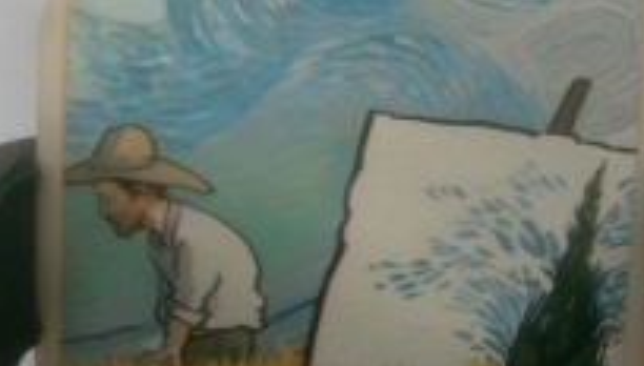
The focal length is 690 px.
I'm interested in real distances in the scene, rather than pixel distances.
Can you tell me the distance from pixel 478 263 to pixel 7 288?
0.052 metres

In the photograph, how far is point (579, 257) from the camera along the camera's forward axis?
0.268ft

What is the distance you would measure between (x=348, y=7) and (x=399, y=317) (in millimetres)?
35

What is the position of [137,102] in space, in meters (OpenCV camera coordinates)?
(-0.020, -0.009, 0.074)

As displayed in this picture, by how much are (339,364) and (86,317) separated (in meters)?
0.029

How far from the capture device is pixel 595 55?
7.9 cm

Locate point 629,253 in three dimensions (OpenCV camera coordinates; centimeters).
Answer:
(3.6, 0.8, 8.5)

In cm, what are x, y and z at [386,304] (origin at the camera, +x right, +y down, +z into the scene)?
(0.7, 1.3, 7.9)

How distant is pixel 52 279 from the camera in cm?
7.9

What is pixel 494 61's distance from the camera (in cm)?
7.7

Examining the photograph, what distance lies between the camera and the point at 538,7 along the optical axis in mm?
77

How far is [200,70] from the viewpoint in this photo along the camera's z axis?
7.4cm

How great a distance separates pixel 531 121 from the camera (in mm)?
78

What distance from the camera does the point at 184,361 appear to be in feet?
0.257

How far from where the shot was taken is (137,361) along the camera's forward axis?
0.258ft

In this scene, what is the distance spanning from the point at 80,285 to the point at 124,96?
0.87 inches

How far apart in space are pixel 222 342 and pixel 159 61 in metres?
0.032
